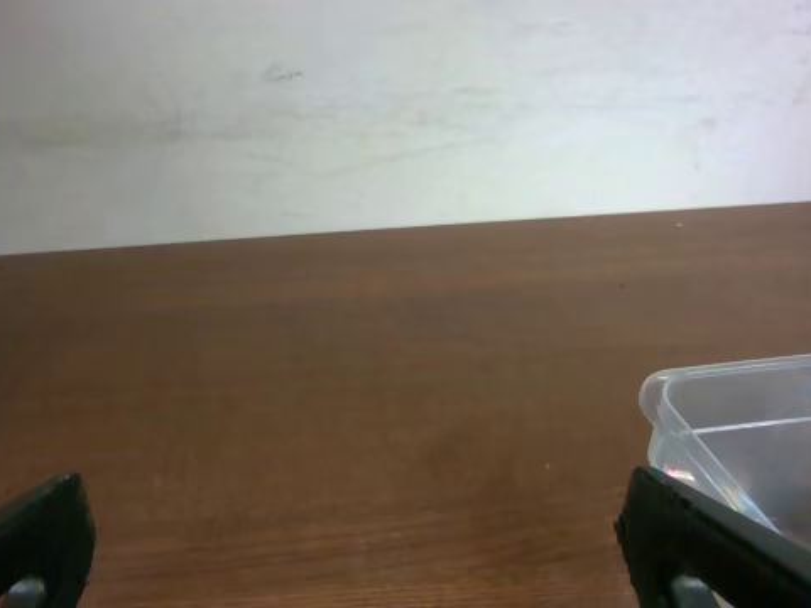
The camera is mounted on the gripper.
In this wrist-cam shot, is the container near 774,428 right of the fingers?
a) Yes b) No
a)
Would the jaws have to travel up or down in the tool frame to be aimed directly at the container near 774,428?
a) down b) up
a)
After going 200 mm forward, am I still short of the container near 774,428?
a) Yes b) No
b)
